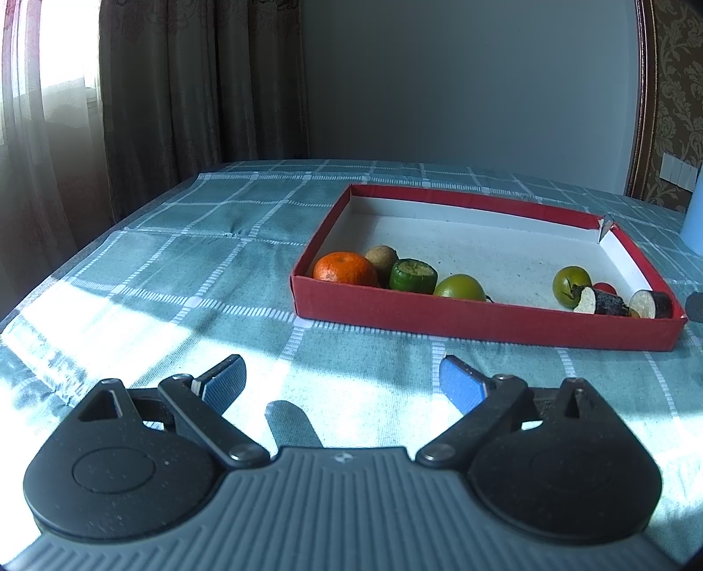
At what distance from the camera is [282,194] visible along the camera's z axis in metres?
0.43

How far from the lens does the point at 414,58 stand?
3.056 ft

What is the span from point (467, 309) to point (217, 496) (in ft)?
0.55

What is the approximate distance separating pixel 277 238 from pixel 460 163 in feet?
3.20

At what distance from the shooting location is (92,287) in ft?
0.82

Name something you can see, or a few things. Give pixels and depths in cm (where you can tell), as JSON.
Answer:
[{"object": "tray wall", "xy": [483, 318], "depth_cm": 18.2}, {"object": "red tomato", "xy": [604, 288]}, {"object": "orange", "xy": [345, 272], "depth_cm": 20.6}]

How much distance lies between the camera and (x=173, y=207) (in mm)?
413

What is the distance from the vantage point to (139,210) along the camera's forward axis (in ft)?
1.38

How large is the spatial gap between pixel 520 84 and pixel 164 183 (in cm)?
113.1

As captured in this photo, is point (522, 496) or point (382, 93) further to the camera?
point (382, 93)

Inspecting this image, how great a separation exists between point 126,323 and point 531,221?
0.40 meters

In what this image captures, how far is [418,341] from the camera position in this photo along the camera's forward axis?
0.20 meters

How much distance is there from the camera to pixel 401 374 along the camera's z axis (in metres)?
0.18

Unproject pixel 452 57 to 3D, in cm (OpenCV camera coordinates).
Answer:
(36.9, -75.1, 87.7)

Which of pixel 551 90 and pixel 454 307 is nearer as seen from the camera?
pixel 454 307

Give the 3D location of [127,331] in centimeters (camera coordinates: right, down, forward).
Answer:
(-15.7, 3.7, 19.9)

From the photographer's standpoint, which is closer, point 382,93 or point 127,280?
point 127,280

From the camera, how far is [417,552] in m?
0.04
